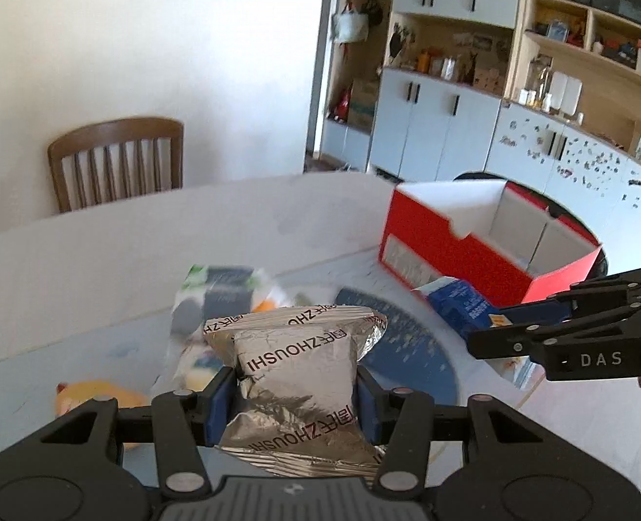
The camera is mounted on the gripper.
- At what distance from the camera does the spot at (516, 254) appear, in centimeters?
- approximately 56.8 centimeters
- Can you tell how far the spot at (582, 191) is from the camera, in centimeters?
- approximately 156.5 centimeters
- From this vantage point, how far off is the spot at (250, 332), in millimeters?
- approximately 144 millimeters
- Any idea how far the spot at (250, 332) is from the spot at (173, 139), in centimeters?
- approximately 110.3 centimeters
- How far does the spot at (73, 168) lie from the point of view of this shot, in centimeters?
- approximately 93.0 centimeters
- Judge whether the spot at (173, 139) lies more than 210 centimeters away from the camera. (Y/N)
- N
